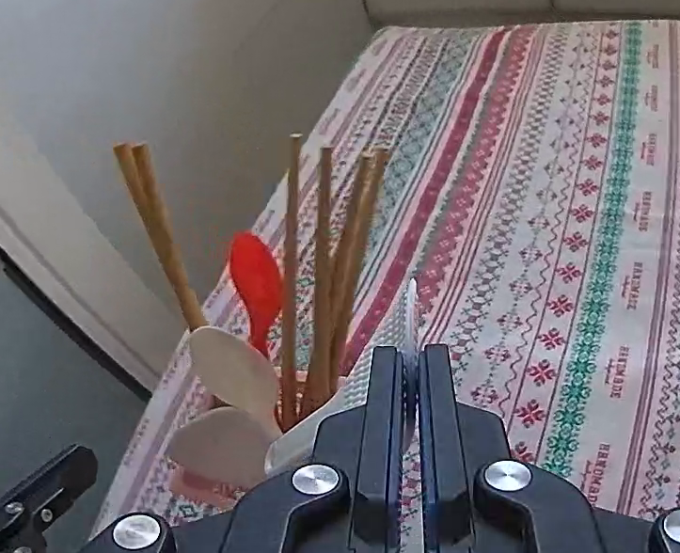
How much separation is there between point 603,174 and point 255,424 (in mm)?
341

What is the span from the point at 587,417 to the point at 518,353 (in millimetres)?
65

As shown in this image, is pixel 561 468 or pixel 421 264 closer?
pixel 561 468

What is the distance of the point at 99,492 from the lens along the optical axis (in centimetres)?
52.8

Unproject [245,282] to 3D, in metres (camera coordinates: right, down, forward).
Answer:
(-0.043, 0.003, 0.259)

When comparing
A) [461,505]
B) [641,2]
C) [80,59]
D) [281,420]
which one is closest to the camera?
[461,505]

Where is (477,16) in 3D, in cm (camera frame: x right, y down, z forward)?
(27.7, -53.7, 108.6)

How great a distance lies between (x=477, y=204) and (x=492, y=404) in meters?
0.18

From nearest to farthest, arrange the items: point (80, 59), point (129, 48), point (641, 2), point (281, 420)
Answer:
point (281, 420), point (80, 59), point (129, 48), point (641, 2)

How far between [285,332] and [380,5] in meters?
1.08

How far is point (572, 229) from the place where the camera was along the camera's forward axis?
0.41 metres

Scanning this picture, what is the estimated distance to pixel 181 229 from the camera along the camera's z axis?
2.525ft

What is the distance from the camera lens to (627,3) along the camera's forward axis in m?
0.92

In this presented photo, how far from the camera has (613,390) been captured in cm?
32.6

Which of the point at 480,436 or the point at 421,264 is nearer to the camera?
the point at 480,436

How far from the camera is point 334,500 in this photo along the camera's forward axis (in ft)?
0.27

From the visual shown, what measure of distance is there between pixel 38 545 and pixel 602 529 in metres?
0.17

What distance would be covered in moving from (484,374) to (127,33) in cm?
56.1

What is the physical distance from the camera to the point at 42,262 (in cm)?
42.9

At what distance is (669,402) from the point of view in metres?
0.31

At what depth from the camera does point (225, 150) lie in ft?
2.73

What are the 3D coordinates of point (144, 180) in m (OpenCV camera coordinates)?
(-0.090, -0.042, 0.251)

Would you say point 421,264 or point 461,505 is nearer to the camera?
point 461,505
